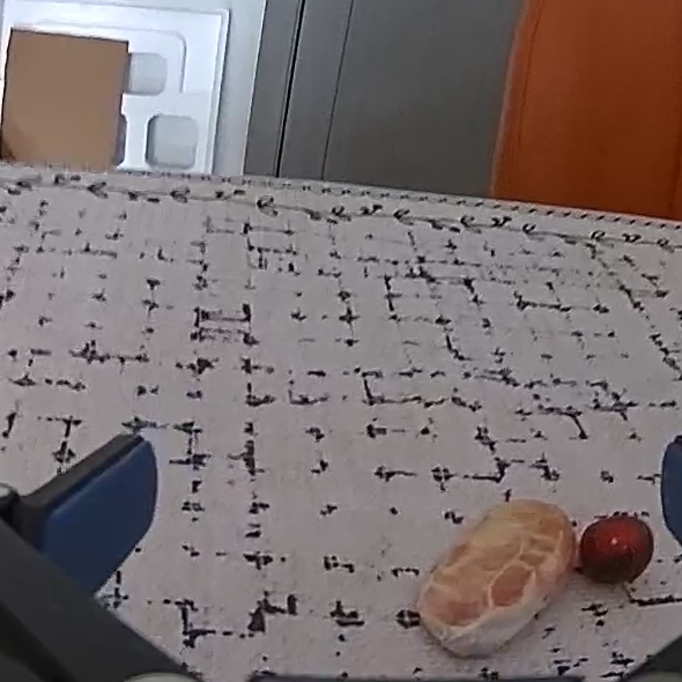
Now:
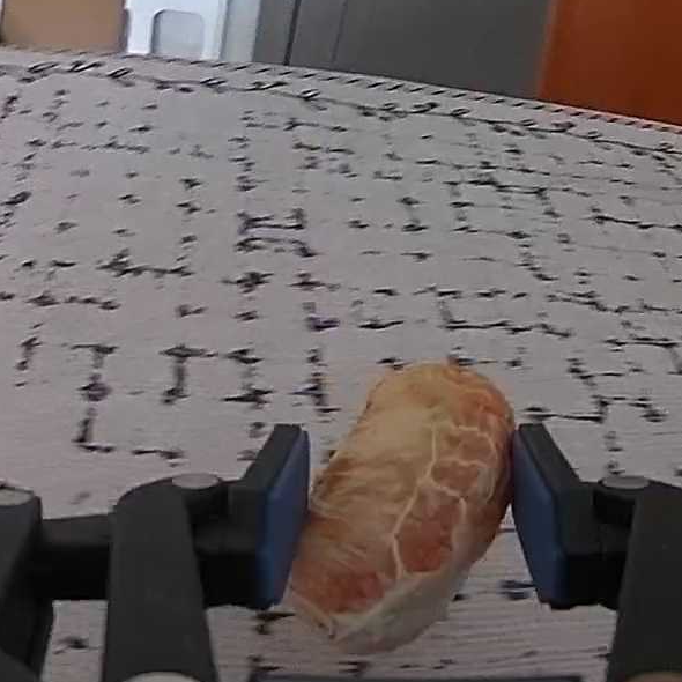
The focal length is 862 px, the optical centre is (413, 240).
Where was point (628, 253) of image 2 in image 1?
[545, 334]
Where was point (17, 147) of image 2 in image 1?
[5, 252]
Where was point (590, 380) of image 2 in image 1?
[493, 446]
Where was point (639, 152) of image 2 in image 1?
[572, 240]
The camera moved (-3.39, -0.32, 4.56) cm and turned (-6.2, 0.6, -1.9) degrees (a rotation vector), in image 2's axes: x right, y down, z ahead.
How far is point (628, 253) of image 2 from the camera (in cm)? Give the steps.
Match in image 1: (545, 334)
Lens distortion: small
With the camera's turn undone = (545, 334) rotated by (6.2, -0.6, 1.9) degrees = (533, 244)
Disparity in x = 533 - 628 = -95 px
Pixels from centre = 533 - 413 = 120 px
Depth = (focal length × move right - pixels from centre × move ahead) / disparity = (862 × (-3.39) - 120 × 4.56) / (-95) = (-2922.18 - 547.2) / (-95) = -3469.38 / (-95) = 36.5 cm
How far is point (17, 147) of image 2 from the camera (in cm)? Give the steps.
Match in image 1: (5, 252)
Lens distortion: too large to triangulate
Depth ≈ 32.4 cm
